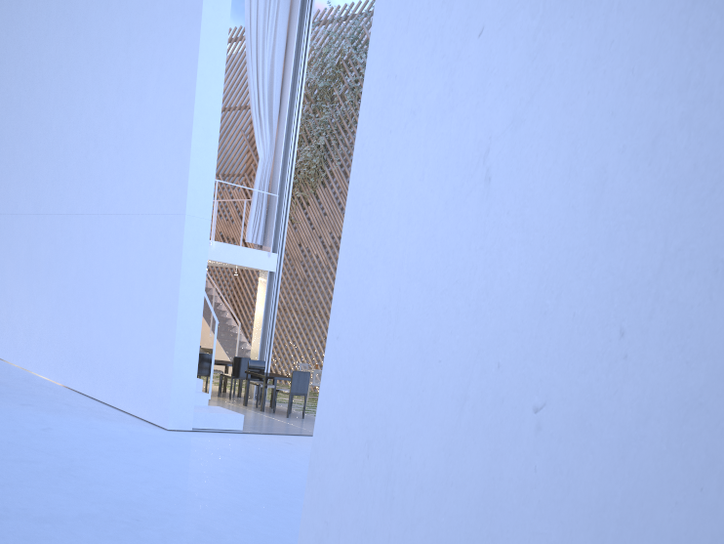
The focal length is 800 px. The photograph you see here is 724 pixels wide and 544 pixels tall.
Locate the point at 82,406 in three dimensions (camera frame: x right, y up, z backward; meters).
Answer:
(-2.12, -0.93, -6.14)

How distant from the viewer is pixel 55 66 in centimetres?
763

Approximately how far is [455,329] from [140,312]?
538cm

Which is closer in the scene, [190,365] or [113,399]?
[190,365]

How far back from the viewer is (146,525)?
315cm

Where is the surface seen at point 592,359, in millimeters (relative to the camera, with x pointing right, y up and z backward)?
(228, -84, -840)

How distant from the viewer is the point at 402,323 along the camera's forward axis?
3.46ft

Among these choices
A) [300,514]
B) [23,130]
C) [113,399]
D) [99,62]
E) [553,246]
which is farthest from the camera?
[23,130]

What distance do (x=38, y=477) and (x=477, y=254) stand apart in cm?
331

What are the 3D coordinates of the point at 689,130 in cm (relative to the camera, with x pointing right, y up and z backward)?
(28, 11, -82)

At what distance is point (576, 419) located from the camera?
838 mm

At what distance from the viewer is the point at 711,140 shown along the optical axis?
80 cm

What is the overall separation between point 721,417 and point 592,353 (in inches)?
5.8

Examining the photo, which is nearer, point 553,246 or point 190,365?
point 553,246

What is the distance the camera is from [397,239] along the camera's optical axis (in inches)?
42.8

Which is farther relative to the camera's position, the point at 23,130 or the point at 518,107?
the point at 23,130

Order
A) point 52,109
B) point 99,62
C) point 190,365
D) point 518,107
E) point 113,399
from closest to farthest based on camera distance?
point 518,107, point 190,365, point 113,399, point 99,62, point 52,109

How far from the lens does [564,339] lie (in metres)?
0.87

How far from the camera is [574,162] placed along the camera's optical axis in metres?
0.91

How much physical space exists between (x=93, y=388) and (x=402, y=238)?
6076mm

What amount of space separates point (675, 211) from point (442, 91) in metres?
0.35

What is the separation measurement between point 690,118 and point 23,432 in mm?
4674

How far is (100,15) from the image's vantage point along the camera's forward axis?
6.96 meters
